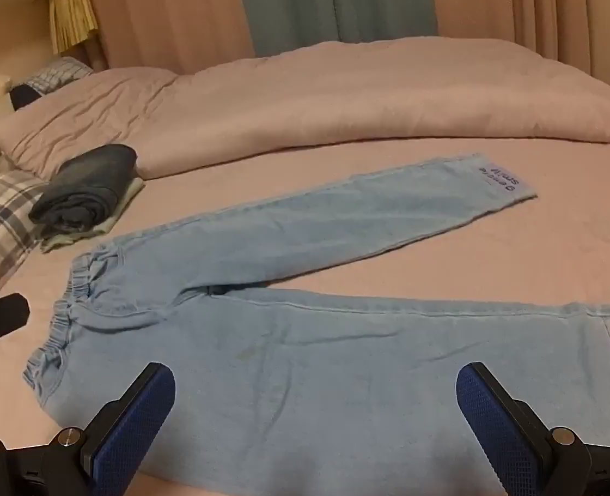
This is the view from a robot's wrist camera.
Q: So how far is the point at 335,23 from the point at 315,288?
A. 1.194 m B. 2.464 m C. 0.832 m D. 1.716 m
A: A.
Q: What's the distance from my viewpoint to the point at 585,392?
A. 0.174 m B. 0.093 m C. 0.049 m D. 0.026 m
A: A.
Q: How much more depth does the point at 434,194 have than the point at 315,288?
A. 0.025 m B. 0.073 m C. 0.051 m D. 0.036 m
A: B.
